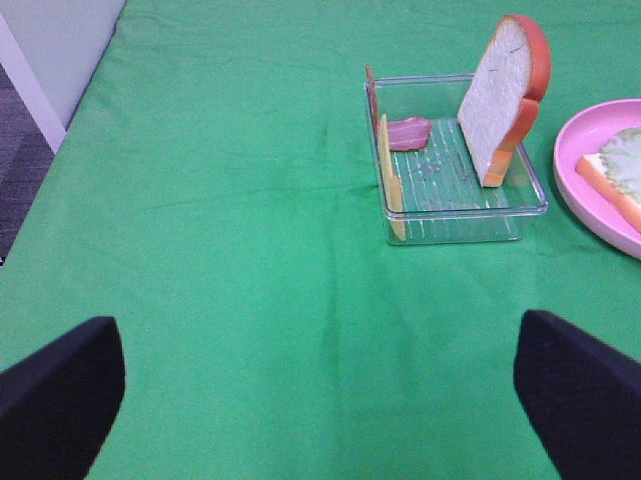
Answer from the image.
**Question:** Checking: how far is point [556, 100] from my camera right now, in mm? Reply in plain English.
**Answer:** From where the picture was taken, point [556, 100] is about 565 millimetres away.

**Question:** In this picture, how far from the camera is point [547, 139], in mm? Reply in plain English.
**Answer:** Along the camera's viewing axis, point [547, 139] is 524 millimetres out.

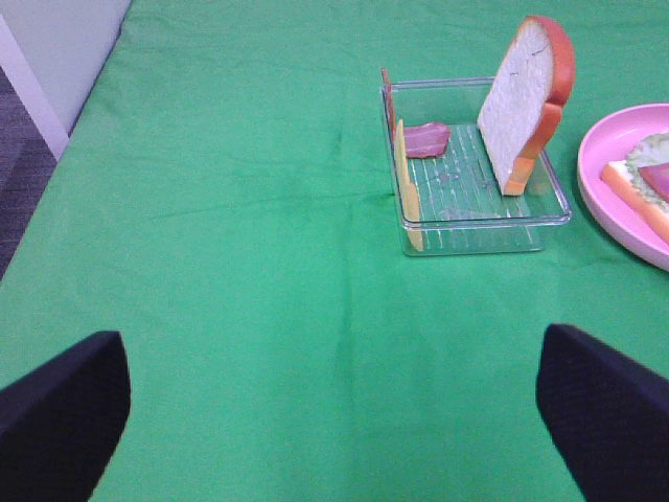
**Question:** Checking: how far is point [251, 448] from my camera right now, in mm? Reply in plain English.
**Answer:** From where the picture was taken, point [251, 448] is about 344 millimetres away.

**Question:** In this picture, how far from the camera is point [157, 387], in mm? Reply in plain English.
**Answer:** Along the camera's viewing axis, point [157, 387] is 372 millimetres out.

